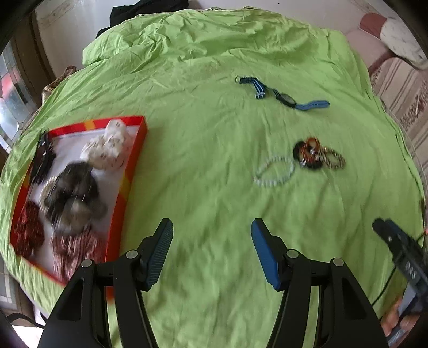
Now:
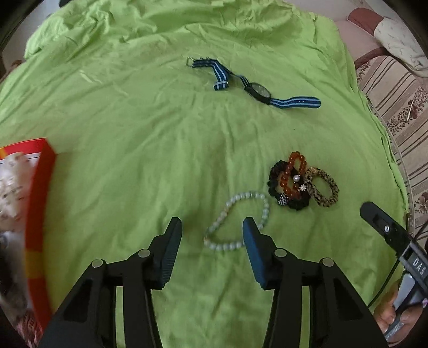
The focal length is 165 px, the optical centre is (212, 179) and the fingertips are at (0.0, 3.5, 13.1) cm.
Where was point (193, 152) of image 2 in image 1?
[246, 130]
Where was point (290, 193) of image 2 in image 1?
[308, 159]
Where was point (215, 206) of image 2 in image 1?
[260, 160]
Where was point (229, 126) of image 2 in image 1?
[267, 120]
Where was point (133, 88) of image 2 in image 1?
[201, 94]
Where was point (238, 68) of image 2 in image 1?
[271, 83]
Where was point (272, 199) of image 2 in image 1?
[296, 161]
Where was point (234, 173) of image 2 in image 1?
[271, 145]
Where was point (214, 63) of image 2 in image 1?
[254, 80]
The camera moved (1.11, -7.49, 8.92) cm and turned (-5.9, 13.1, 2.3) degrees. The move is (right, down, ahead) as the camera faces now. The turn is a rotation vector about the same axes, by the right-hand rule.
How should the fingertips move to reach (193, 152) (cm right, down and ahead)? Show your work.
Match in image 1: (246, 130)
Lens distortion: too large to triangulate
Estimated depth ~ 15.4 cm
Right of the camera = (x - centre x) * depth / focal length = (193 - 212) * 15.4 / 165 = -1.8 cm
Down from the camera = (y - centre y) * depth / focal length = (152 - 179) * 15.4 / 165 = -2.5 cm
Offset = (right, down, depth) - fingertips = (-1.8, -2.5, 15.4) - (0.0, 3.5, 13.1) = (-1.8, -6.0, 2.3) cm
Between the fingers? no
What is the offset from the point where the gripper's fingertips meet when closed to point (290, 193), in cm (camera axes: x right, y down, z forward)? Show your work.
Match in image 1: (308, 159)
Lens distortion: too large to triangulate
Estimated depth ~ 15.5 cm
Right of the camera ~ 8.0 cm
Down from the camera ~ 1.5 cm
Offset = (right, down, depth) - fingertips = (8.0, 1.5, 15.5) - (0.0, 3.5, 13.1) = (8.0, -2.0, 2.4) cm
Between the fingers? no
